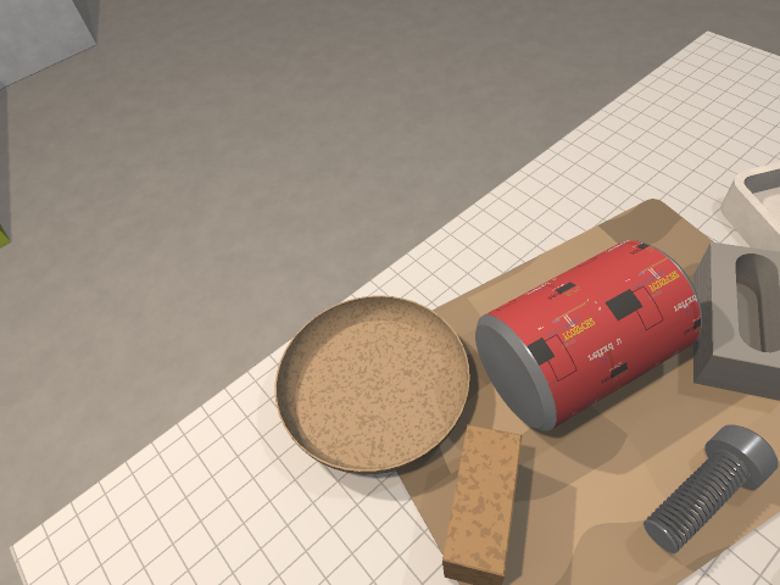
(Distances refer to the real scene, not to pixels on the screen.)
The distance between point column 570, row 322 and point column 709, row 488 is 0.109 m.
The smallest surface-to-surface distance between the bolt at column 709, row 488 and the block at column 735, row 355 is 0.034 m.
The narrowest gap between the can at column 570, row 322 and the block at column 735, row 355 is 0.009 m.
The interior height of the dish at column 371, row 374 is 0.018 m.
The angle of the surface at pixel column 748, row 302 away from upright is 90°.
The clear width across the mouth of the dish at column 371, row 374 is 0.119 m.
